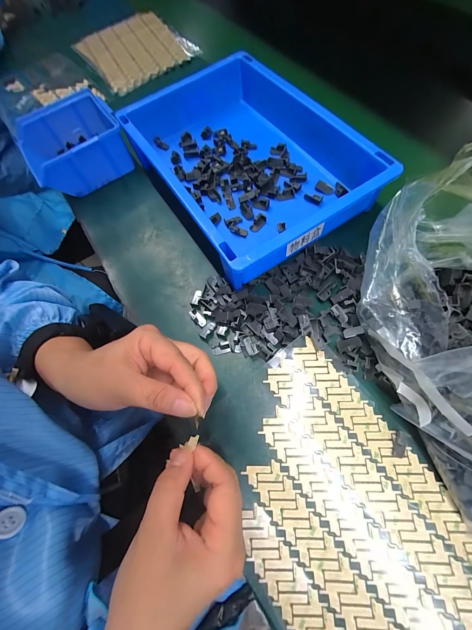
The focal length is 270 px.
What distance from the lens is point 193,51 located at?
512 mm

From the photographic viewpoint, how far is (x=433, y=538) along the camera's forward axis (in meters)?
0.21

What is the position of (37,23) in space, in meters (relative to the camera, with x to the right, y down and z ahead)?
(-0.472, -0.693, 0.634)

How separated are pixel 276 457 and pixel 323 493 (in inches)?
1.88

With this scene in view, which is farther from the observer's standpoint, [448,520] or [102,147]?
[102,147]

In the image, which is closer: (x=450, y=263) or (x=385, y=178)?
(x=450, y=263)

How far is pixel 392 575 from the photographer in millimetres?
207

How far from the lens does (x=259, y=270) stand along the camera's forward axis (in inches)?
11.84

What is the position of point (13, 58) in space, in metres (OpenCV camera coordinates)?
(-0.475, -0.546, 0.569)

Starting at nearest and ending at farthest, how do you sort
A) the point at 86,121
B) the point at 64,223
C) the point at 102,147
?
the point at 102,147 < the point at 86,121 < the point at 64,223

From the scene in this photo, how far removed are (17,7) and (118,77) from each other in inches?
17.60

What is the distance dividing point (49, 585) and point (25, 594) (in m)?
0.01

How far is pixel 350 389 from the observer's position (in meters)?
0.26

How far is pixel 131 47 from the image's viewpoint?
53.6 cm

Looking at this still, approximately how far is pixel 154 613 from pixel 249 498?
10.6 centimetres

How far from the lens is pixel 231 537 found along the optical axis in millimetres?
153

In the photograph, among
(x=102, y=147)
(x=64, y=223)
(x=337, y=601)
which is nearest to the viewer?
(x=337, y=601)

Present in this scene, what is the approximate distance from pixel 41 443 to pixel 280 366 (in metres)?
0.21

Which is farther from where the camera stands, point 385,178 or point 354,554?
point 385,178

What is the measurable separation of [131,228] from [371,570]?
439 mm

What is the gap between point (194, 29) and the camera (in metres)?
0.68

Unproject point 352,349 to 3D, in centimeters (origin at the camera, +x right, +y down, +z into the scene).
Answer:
(11.6, 3.5, 26.5)

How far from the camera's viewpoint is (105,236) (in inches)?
14.53
